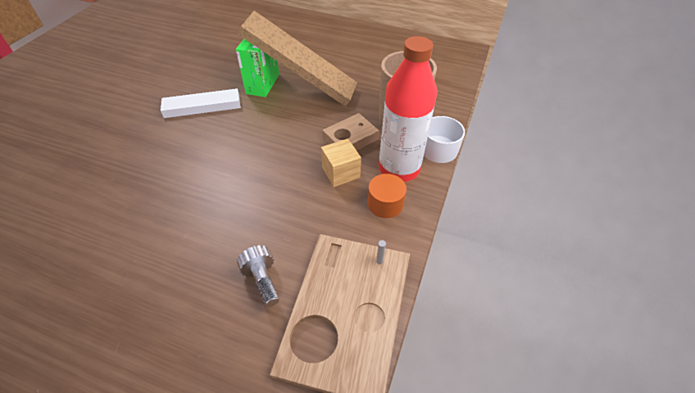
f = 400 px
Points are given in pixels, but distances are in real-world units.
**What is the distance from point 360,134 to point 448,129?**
131 millimeters

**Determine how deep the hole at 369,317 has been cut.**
4 millimeters

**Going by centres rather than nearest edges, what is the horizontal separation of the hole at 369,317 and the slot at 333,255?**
84 millimeters

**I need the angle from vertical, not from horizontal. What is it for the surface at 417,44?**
90 degrees

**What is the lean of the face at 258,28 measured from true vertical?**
59 degrees

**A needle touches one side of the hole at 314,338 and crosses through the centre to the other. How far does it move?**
49 millimeters

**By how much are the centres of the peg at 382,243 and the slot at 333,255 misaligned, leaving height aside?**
54 millimeters

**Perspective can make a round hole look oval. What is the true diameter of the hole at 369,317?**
32 millimeters

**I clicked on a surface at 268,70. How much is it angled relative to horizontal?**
90 degrees

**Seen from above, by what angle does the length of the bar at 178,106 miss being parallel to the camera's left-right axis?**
13 degrees

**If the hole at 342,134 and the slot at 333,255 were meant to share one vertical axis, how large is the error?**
198 millimeters

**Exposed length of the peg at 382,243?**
38 millimeters

